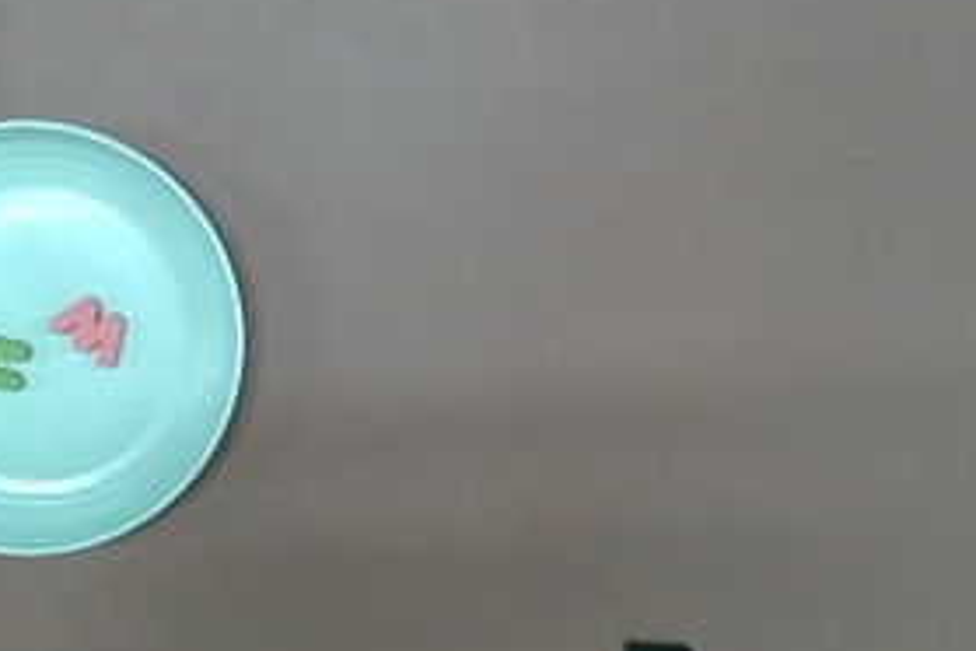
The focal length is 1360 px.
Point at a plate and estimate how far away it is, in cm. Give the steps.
Position in the image: (22, 309)
Endpoints: (27, 124), (27, 554)
Span in pixels = 554 − 124 = 430 px
True span ≈ 19.8 cm
Distance = focal length × true span / span in pixels = 1360 × 19.8 / 430 = 62.6 cm
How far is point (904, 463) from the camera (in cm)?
63.1
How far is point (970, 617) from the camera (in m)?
0.631
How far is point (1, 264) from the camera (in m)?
0.637
